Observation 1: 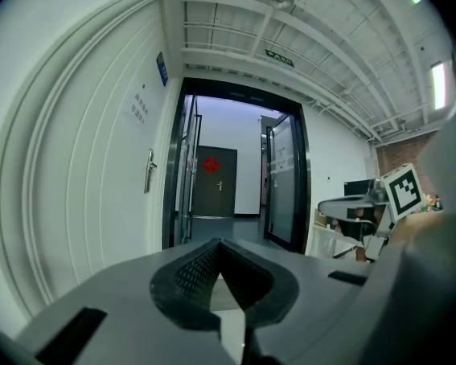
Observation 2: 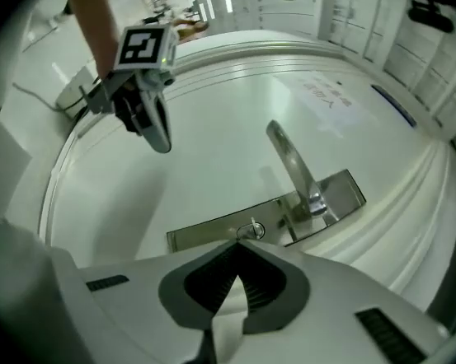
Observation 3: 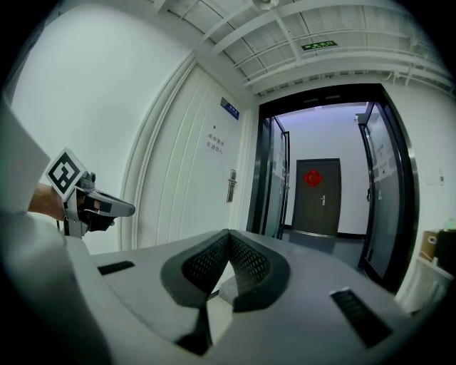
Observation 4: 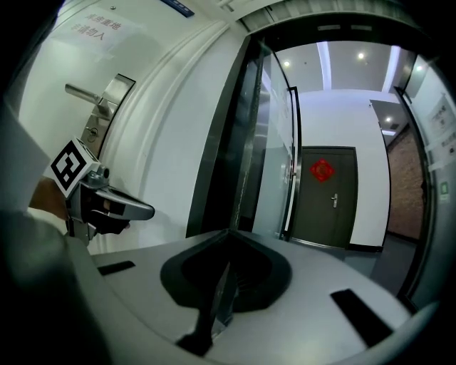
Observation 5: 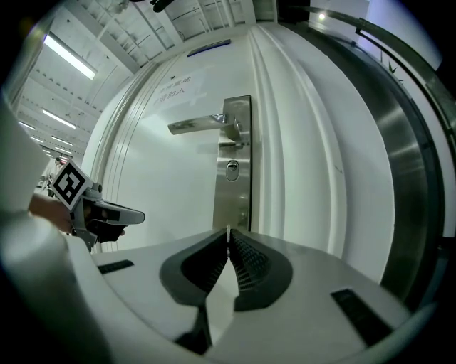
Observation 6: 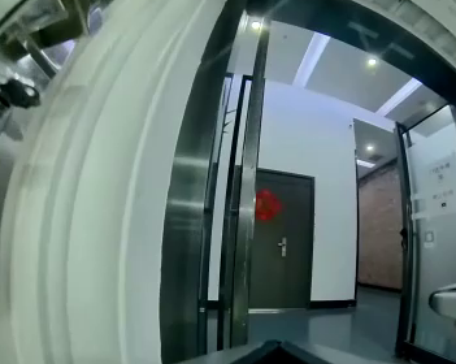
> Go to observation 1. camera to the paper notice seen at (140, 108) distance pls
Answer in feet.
1.6 feet.
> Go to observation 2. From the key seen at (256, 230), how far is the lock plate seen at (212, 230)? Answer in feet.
0.2 feet.
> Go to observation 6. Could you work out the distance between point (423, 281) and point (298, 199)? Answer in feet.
6.8 feet.
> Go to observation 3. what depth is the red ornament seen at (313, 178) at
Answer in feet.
8.2 feet.
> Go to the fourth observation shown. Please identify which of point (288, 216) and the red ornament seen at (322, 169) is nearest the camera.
Point (288, 216).
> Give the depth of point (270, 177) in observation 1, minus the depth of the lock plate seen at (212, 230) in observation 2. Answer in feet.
6.1 feet.
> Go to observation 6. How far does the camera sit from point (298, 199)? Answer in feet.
9.3 feet.
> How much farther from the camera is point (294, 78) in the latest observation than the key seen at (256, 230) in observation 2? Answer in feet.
10.8 feet.
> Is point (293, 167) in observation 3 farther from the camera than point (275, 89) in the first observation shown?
Yes.
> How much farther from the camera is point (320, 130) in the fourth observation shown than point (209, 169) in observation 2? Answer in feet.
5.6 feet.
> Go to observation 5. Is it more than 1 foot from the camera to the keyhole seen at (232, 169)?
No.
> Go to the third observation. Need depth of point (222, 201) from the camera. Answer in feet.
3.0 feet.
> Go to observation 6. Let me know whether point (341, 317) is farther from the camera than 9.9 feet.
No.
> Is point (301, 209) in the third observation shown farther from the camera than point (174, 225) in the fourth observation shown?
Yes.
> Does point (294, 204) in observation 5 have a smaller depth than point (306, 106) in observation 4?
Yes.
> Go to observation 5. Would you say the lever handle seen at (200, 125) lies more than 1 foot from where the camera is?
No.
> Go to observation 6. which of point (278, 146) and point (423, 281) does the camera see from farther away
Point (278, 146).
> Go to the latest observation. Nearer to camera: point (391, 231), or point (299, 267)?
Point (299, 267).
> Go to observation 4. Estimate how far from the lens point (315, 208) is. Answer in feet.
5.8 feet.
